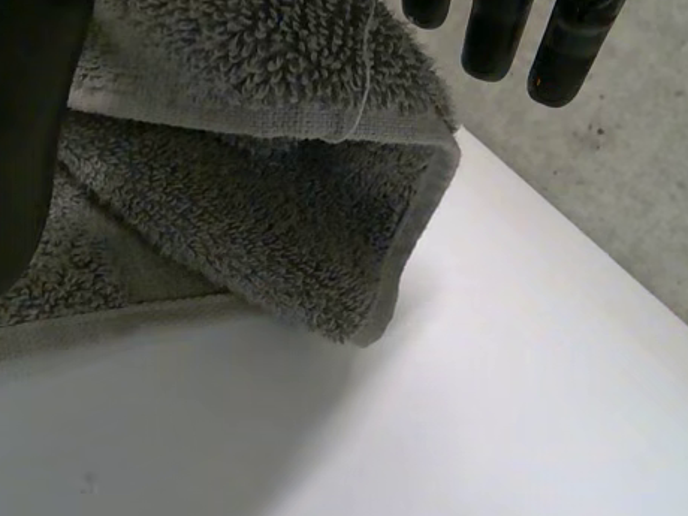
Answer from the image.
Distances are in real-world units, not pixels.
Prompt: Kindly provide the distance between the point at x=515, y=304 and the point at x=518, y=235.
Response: 115 mm

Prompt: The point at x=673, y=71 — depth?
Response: 501 mm

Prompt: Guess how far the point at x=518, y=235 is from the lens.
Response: 422 mm

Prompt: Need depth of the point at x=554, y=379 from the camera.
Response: 279 mm

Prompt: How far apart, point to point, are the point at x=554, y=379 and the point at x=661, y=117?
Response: 344 mm

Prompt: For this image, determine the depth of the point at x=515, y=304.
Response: 318 mm

